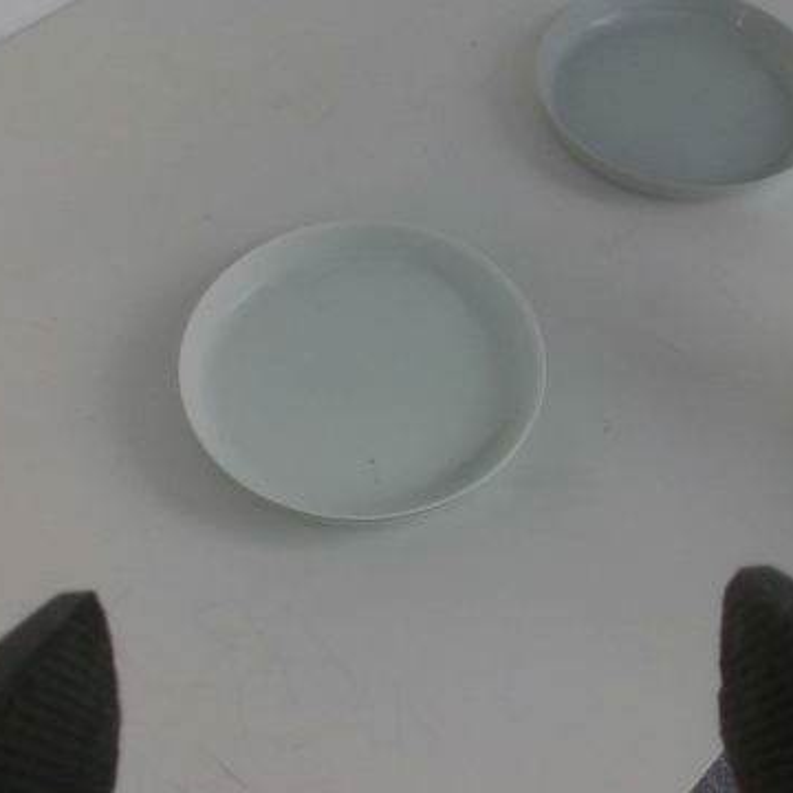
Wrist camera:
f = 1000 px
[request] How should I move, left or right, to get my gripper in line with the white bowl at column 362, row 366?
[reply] That's left.
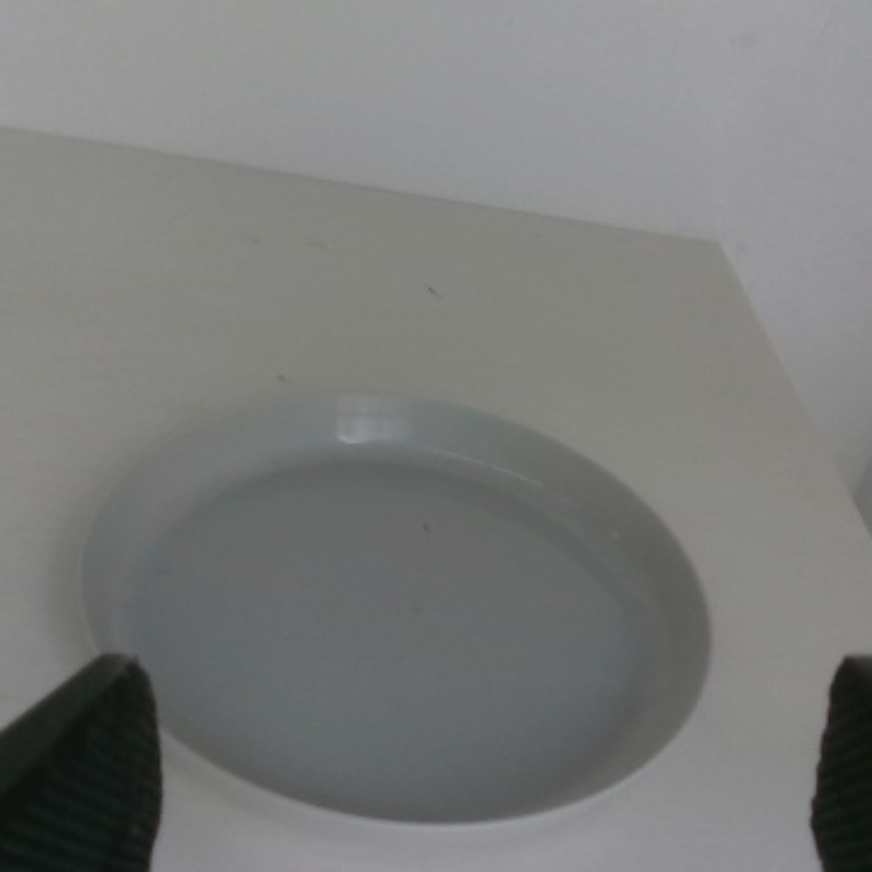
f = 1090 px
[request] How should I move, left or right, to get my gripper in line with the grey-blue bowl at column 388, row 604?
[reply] That's left.
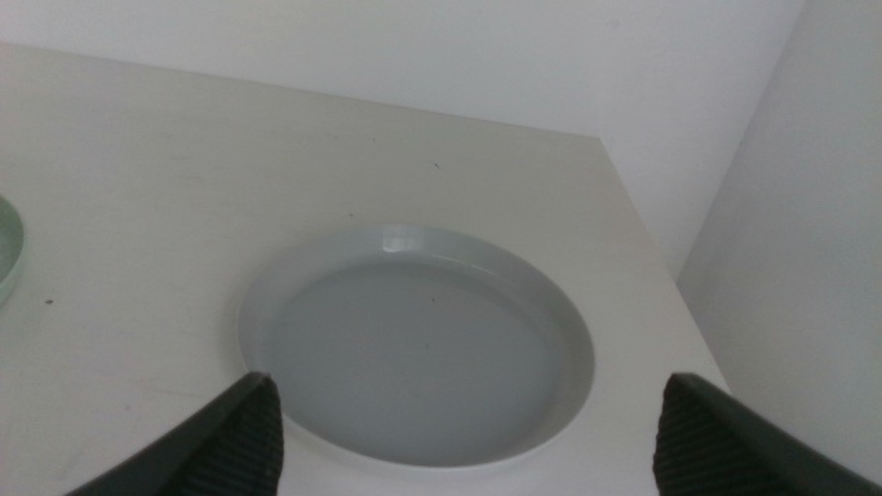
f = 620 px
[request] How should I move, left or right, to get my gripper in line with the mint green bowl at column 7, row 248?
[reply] That's left.
